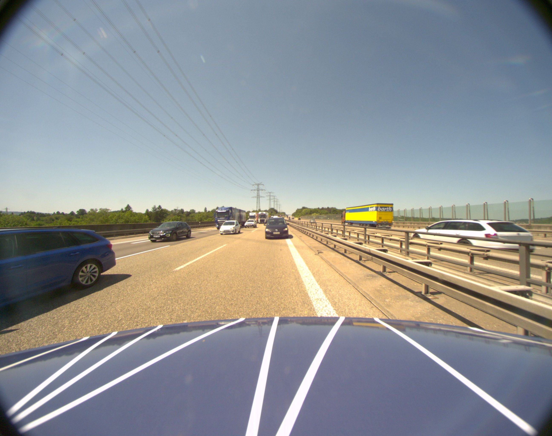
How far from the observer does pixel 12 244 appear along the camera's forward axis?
353 centimetres

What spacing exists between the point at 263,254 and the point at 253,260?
1.28m

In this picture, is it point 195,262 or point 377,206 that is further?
point 377,206

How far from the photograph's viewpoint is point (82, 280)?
14.7ft

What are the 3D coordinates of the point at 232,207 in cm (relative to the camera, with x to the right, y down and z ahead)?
(-818, -229, 3529)

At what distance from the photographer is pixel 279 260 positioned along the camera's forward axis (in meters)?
7.57

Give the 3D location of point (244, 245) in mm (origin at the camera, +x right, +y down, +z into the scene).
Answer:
(-2011, 1594, 12026)

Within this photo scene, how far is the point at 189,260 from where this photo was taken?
8.15 meters

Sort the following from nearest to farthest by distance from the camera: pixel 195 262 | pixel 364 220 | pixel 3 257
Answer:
pixel 3 257 → pixel 195 262 → pixel 364 220

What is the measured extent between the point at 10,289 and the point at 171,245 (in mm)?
10140

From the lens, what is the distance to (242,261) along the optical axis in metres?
7.59

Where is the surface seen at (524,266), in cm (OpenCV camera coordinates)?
(505, 93, 395)

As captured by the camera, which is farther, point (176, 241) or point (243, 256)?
point (176, 241)

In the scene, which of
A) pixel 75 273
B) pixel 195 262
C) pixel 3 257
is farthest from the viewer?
pixel 195 262

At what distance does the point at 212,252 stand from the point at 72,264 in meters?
5.93

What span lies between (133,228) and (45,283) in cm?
2216

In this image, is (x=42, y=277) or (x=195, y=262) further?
(x=195, y=262)

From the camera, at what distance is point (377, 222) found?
29.5m

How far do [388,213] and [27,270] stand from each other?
102 ft

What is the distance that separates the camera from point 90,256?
471 centimetres

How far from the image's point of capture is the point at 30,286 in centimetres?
350

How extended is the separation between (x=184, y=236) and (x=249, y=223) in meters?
18.2

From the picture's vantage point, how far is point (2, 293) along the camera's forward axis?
3140 mm
